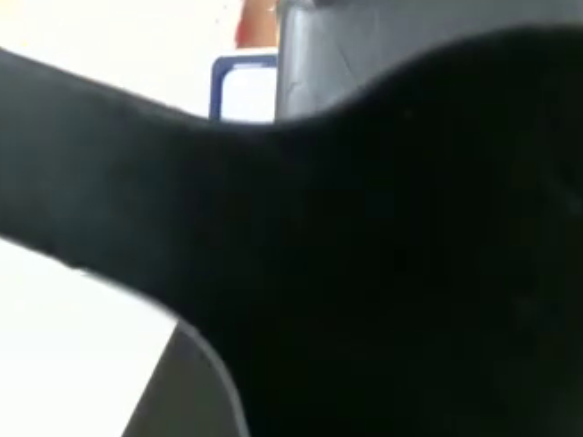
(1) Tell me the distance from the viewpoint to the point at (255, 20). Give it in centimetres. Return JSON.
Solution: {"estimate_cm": 51.2}
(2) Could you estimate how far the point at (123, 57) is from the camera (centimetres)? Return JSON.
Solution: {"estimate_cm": 56.0}
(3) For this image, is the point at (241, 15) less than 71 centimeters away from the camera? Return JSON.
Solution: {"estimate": true}
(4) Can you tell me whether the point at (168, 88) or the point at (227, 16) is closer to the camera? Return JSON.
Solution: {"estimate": "point at (227, 16)"}
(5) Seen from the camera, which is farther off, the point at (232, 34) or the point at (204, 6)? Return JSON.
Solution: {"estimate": "point at (204, 6)"}
